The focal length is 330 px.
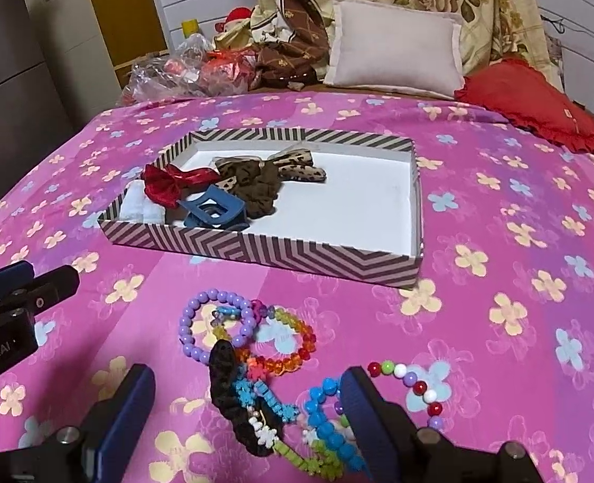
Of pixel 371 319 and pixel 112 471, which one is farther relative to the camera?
pixel 371 319

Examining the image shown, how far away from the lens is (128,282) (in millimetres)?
286

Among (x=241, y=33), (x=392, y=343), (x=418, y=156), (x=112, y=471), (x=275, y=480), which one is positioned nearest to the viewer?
(x=112, y=471)

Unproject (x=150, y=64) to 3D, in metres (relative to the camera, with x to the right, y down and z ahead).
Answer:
(-0.425, -0.575, 0.833)

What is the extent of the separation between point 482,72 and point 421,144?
527mm

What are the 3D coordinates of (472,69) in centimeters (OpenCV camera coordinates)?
(56.7, -55.0, 80.4)

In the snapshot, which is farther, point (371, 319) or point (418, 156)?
point (418, 156)

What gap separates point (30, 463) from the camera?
0.05 metres

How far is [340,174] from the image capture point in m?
0.39

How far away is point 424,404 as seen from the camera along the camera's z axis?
180 millimetres

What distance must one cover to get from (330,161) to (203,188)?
0.556 ft

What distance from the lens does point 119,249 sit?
328 millimetres

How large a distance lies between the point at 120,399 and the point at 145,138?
0.65 meters

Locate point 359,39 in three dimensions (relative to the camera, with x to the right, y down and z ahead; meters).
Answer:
(0.210, -0.613, 0.830)

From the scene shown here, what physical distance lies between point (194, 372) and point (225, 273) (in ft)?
0.33

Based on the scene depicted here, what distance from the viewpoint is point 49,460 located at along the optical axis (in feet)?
0.16

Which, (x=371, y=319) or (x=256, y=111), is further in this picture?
(x=256, y=111)

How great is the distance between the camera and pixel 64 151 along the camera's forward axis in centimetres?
64.4

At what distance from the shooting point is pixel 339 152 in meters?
0.43

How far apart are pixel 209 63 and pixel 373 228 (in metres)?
0.87

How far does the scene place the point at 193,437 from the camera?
172 mm

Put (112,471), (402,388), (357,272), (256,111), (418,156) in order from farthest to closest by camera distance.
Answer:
1. (256,111)
2. (418,156)
3. (357,272)
4. (402,388)
5. (112,471)

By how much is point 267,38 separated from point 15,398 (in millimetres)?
1032
